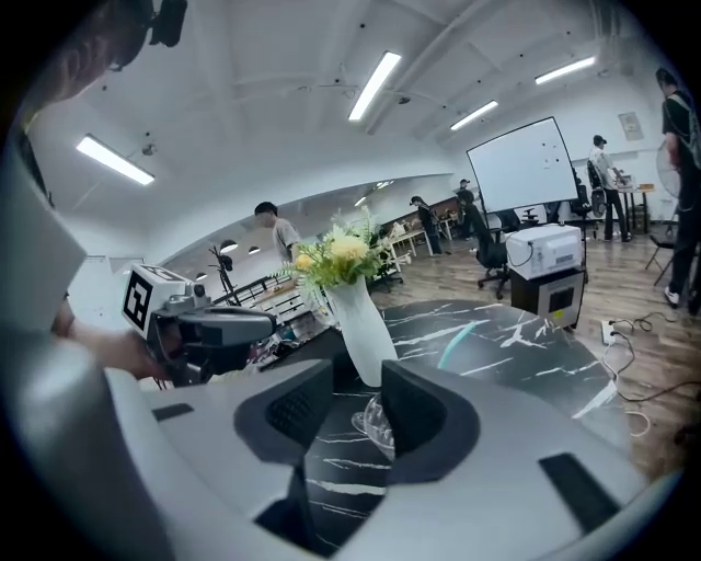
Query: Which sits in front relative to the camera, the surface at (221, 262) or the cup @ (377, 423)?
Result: the cup @ (377, 423)
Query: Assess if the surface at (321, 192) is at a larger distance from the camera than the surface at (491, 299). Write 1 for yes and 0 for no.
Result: 1
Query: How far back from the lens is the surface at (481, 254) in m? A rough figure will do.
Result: approximately 1.5 metres
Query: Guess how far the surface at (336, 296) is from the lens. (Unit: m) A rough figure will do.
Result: approximately 0.3 metres
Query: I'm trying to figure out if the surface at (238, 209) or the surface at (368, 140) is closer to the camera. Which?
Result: the surface at (238, 209)
